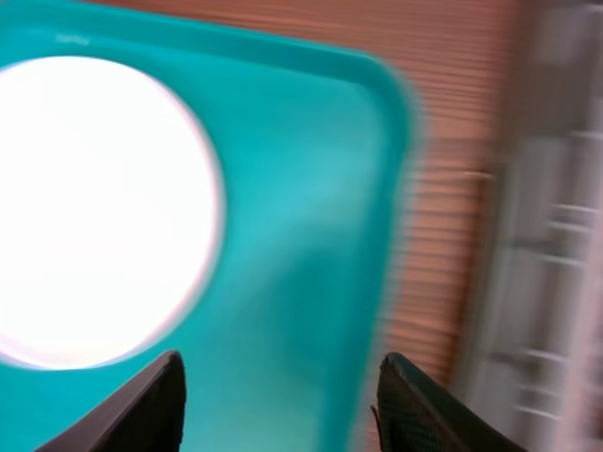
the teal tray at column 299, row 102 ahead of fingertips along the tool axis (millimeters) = 186
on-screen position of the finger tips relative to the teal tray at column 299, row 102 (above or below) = below
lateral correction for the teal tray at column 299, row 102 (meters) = right 0.011
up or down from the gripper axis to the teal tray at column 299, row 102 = up
